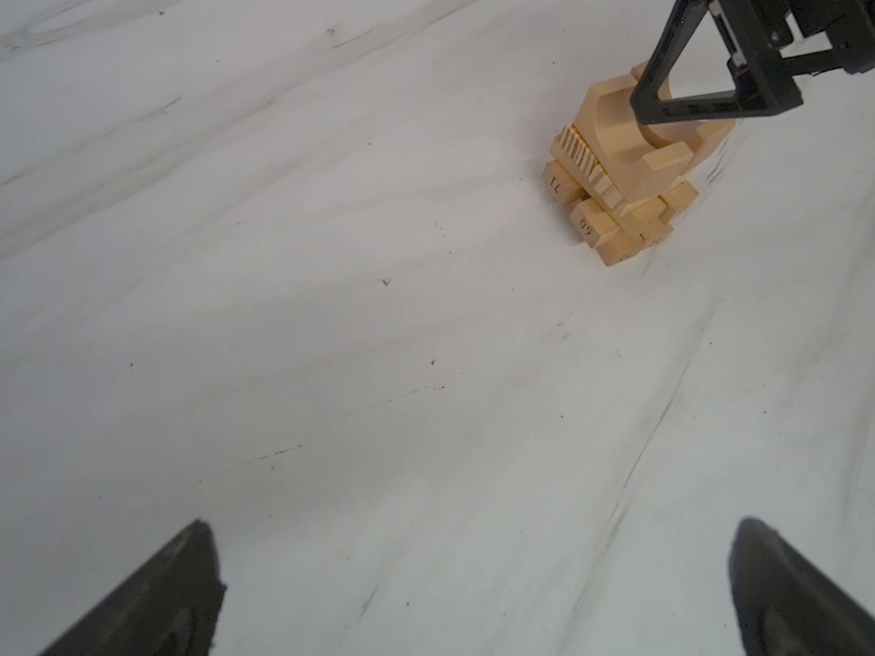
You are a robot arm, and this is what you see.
Query: What distance is the wood blocks at column 586, row 226 from the robot's fingertips (centimeters)? Digits only.
Result: 24.7
